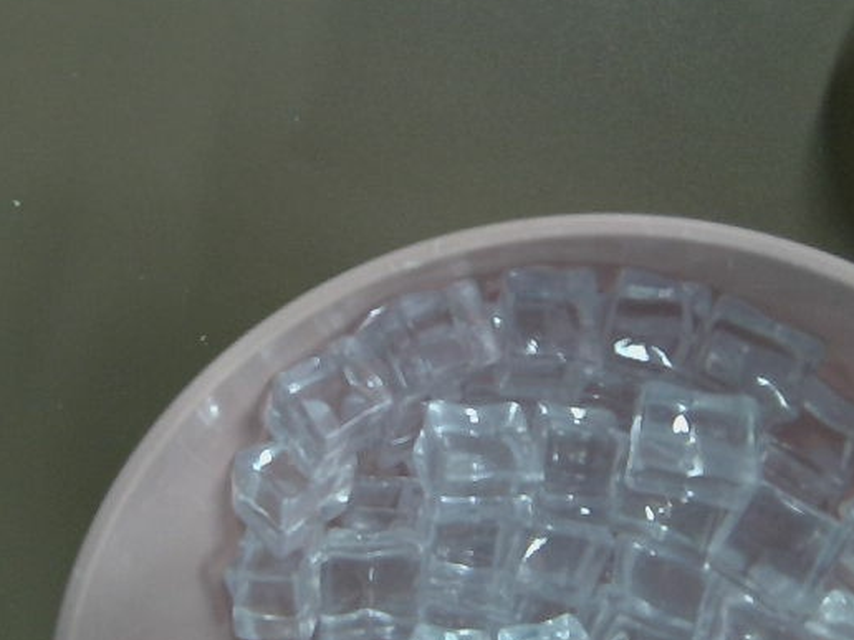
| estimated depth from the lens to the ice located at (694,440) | 167 mm |
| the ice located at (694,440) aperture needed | 27 mm |
